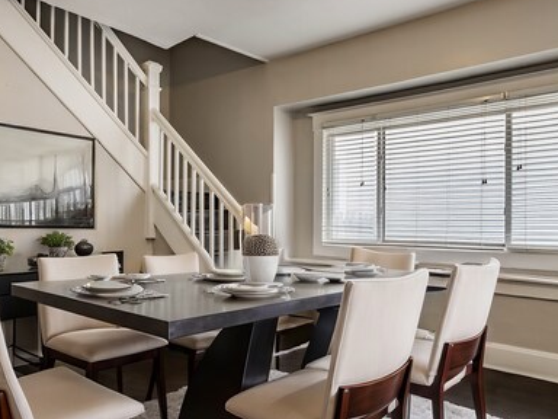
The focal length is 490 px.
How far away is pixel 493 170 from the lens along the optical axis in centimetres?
371

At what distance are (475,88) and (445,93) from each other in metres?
0.23

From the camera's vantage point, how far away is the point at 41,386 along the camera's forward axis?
1.63 metres

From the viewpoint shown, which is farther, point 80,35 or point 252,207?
point 80,35

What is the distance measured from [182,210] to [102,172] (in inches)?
30.3

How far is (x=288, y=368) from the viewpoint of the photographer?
3.48 meters

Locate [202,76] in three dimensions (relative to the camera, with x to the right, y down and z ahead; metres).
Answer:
(-0.84, -1.44, 5.30)

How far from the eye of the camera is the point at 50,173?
12.1 feet

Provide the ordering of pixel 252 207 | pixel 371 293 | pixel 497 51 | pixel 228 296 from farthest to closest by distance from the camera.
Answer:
pixel 497 51, pixel 252 207, pixel 228 296, pixel 371 293

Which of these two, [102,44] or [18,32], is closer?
[18,32]

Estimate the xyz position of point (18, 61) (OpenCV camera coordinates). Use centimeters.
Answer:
(-192, -108, 351)

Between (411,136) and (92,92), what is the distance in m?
2.66

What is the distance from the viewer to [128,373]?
331 cm

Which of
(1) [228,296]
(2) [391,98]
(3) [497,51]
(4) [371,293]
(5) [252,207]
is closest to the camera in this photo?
(4) [371,293]

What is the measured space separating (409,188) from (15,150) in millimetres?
3092

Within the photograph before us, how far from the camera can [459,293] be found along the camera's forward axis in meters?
1.92

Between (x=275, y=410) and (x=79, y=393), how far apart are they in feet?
2.14

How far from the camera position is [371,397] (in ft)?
4.98

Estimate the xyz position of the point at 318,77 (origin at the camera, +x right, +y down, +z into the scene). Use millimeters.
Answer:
(339, -1141, 4302)

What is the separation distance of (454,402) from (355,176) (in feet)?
7.00

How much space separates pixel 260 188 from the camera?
4717 millimetres

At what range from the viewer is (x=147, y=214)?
4.32 m

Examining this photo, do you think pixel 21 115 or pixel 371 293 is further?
pixel 21 115
